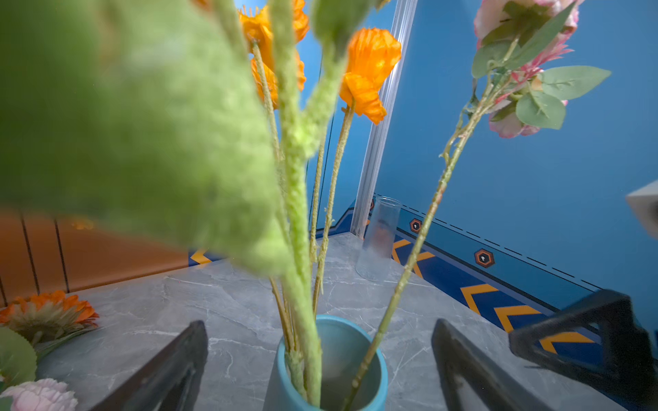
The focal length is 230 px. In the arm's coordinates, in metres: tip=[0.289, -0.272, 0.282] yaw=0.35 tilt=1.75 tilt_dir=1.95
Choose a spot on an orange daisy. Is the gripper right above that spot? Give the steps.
Orange daisy: at (50, 311)
Where the gripper would land: below the picture
Offset right in the picture ≈ -0.333 m
Offset up in the picture ≈ 0.192 m
Picture right, in the arm's axes = (cos(yaw), sin(yaw)) = (cos(0.35), sin(0.35)) = (0.939, 0.343)
Picture up, in the arm's axes = (-sin(yaw), cos(yaw)) = (-0.343, 0.939)
Move = offset right × picture right + offset up × picture up = -0.333 × (0.939, 0.343) + 0.192 × (-0.343, 0.939) = (-0.379, 0.066) m
New position = tip + move = (0.289, -0.272) + (-0.379, 0.066) = (-0.090, -0.206) m
Distance to move = √((-0.379)² + 0.066²) = 0.385 m
Lined up (within 0.02 m)? 0.385 ≥ 0.02, so no
